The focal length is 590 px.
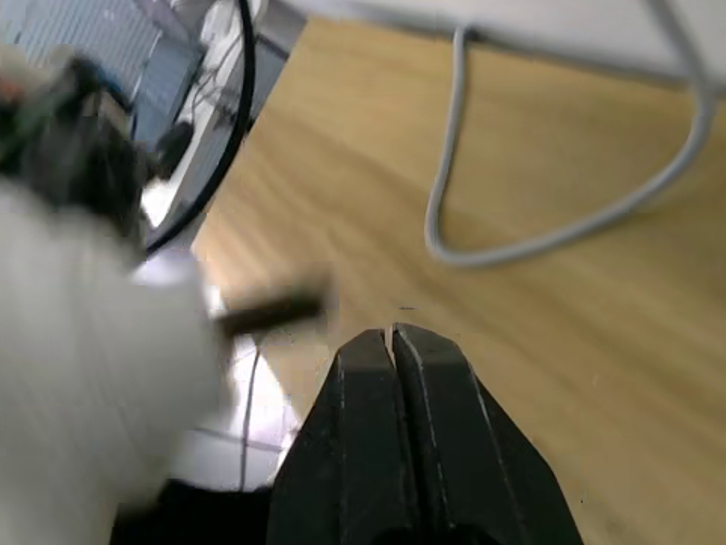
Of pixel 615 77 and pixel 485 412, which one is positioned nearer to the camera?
pixel 485 412

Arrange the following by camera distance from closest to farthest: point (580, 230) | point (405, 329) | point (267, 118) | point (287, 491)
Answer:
point (287, 491), point (405, 329), point (580, 230), point (267, 118)

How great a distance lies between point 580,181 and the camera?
0.322 metres

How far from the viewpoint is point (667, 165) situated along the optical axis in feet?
0.942

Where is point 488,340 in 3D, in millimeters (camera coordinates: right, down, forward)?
(69, 39, 329)

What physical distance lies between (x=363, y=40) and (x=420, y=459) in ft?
1.795

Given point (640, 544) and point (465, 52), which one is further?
point (465, 52)

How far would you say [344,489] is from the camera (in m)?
0.061

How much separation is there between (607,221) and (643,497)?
0.429 feet

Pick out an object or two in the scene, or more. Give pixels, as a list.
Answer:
- grey cord (575, 233)

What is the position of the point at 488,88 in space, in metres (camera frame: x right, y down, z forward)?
(0.084, -0.124, 0.404)

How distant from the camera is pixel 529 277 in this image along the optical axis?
0.324m

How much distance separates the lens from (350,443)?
0.065 m

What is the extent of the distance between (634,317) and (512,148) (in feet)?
0.452

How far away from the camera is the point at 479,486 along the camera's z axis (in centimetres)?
6.2

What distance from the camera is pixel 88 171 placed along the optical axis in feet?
0.539

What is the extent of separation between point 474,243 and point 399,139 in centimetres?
13.3

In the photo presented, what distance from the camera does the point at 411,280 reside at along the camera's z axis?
392 mm
